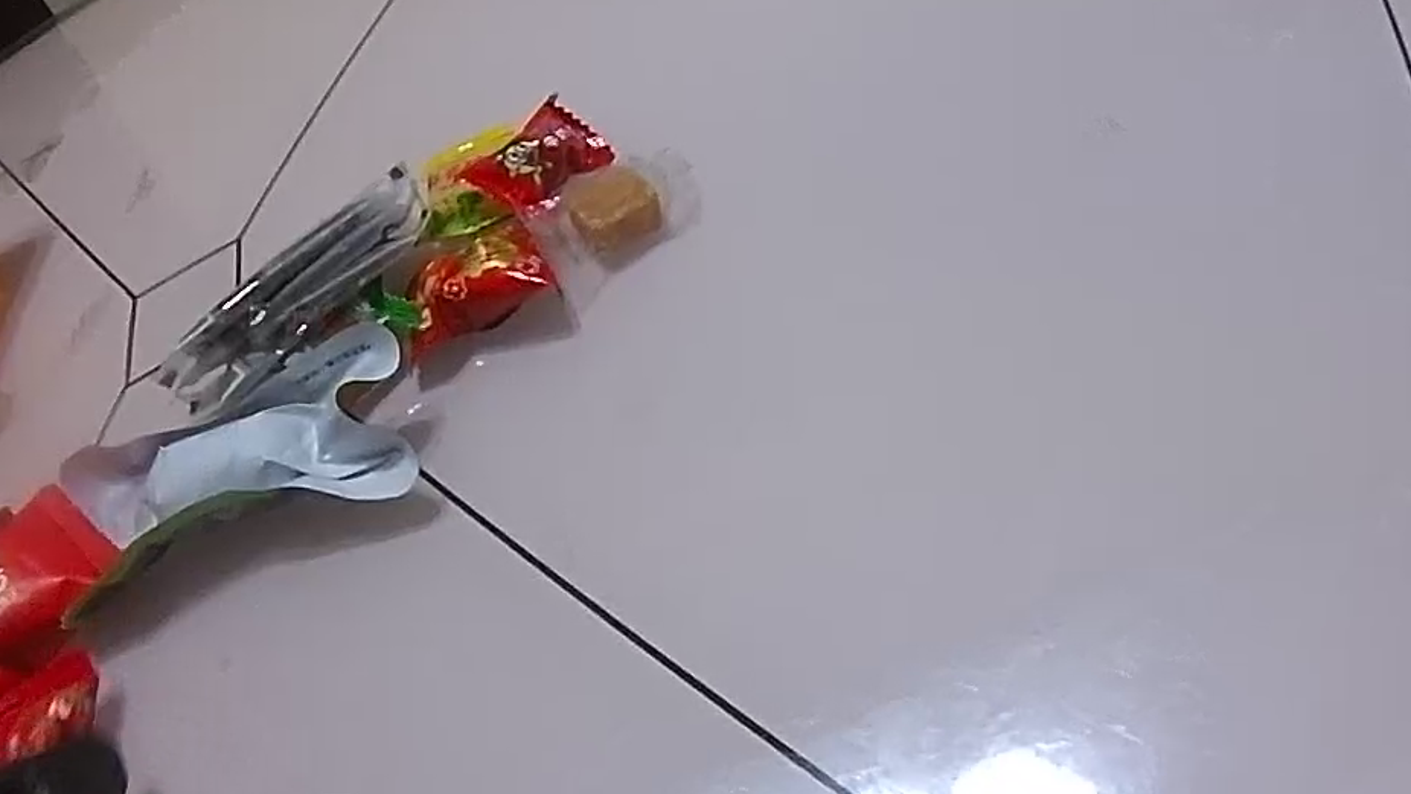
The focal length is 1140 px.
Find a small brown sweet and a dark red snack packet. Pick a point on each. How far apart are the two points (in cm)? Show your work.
Small brown sweet: pixel (617, 209), depth: about 28.6 cm
Dark red snack packet: pixel (550, 147), depth: about 29.8 cm
Difference across the image: about 3.1 cm
Depth difference = 29.8 - 28.6 = 1.2 cm
Straight-line distance = sqrt(difference across the image^2 + depth difference^2) = sqrt(3.1^2 + 1.2^2) = 3.3 cm
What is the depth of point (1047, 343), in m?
0.25
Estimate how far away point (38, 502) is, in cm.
27.8
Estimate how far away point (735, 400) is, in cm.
26.1
